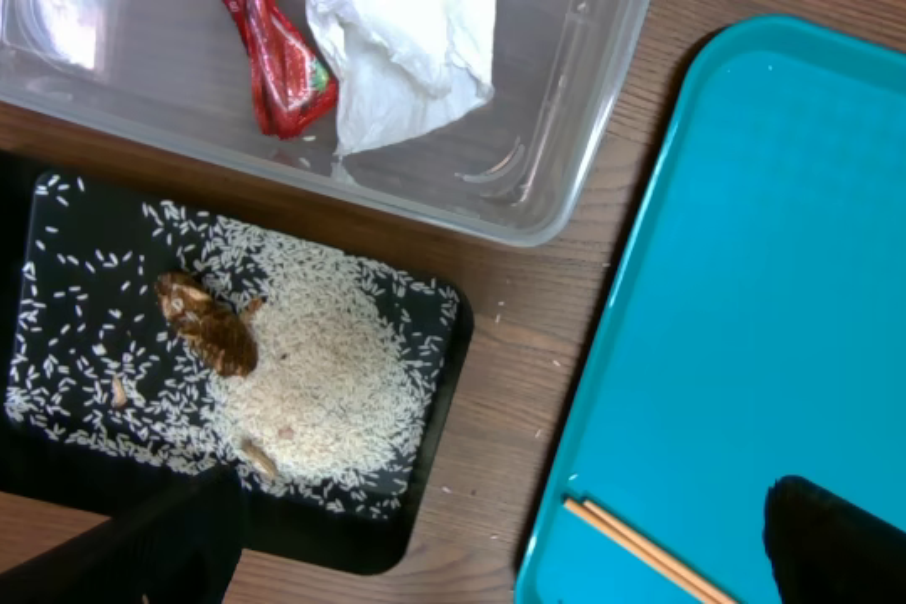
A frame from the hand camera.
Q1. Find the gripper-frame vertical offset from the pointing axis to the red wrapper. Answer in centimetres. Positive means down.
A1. -5.0

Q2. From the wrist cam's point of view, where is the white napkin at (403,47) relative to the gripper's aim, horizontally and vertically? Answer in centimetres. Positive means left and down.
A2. [+5.1, -6.8]

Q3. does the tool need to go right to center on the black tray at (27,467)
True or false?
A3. false

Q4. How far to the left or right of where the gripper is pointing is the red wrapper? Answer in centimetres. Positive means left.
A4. +10.8

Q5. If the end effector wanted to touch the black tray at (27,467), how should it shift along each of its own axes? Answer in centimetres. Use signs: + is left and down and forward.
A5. [+29.3, +16.2, +18.0]

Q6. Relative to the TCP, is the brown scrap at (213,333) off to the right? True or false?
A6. false

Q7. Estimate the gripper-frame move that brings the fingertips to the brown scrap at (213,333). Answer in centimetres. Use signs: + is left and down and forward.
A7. [+16.5, +7.6, +19.5]

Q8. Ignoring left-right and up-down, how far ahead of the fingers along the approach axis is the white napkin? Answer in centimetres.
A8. 22.0

